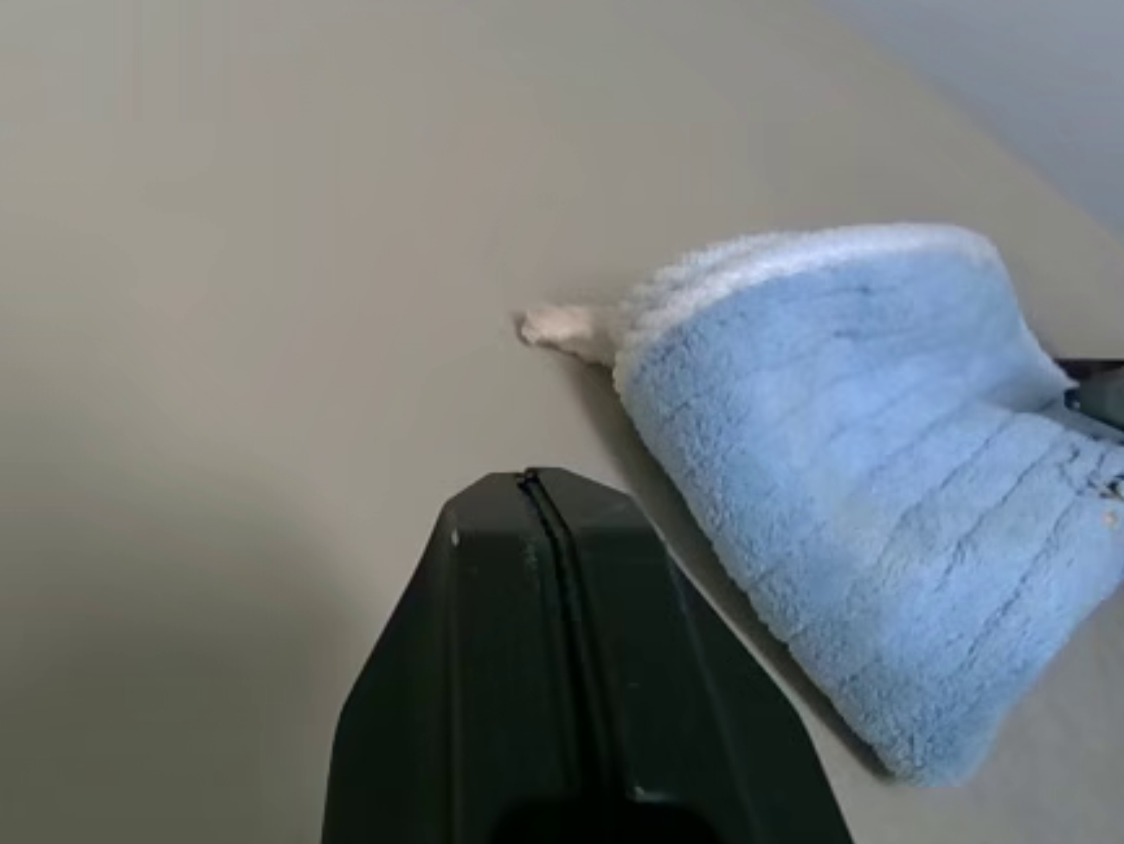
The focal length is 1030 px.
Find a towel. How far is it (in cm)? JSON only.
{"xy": [844, 393], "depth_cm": 21.2}
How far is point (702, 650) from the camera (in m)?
0.067
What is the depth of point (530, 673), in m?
0.064
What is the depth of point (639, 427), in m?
0.207
